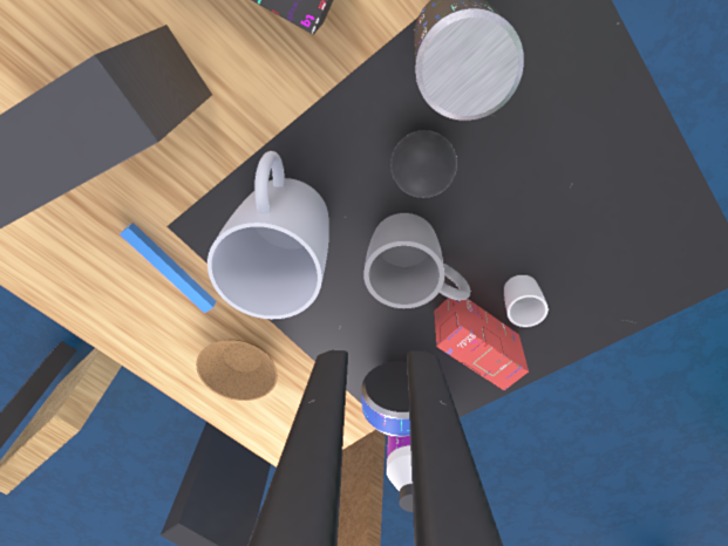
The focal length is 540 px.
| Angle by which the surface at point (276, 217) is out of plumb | 0° |
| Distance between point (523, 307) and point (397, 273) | 136 mm |
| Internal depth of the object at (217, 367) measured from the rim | 23 mm |
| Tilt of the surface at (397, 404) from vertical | 0° |
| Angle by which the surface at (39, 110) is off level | 0° |
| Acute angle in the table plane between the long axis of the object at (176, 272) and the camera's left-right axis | 53° |
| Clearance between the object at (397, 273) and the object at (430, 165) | 30 mm |
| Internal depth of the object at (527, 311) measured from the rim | 35 mm |
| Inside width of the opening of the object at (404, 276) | 63 mm |
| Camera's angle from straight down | 33° |
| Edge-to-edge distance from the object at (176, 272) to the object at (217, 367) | 34 mm |
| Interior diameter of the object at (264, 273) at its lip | 87 mm |
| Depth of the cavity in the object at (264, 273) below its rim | 101 mm |
